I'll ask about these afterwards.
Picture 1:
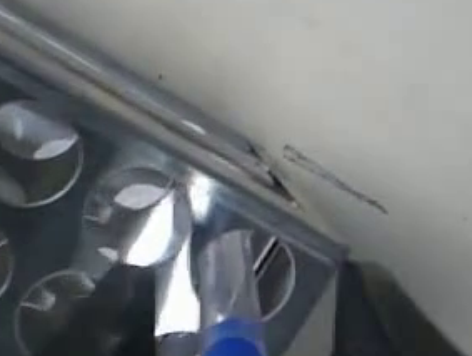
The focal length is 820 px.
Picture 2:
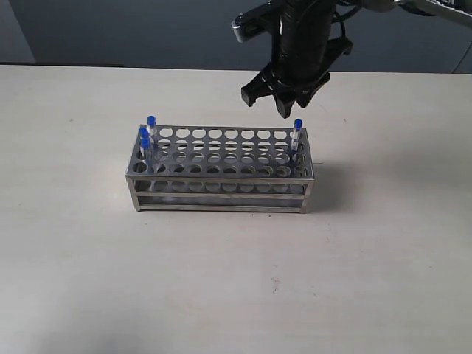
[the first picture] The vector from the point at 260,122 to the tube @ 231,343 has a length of 12 cm.
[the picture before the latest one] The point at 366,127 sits 27 cm from the camera.
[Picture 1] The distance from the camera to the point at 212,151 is 19 cm.
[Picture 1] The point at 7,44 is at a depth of 16 cm.
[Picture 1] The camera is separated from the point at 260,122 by 27 cm.
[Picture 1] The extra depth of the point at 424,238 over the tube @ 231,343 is 13 cm.
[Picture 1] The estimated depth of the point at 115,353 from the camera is 9 cm.
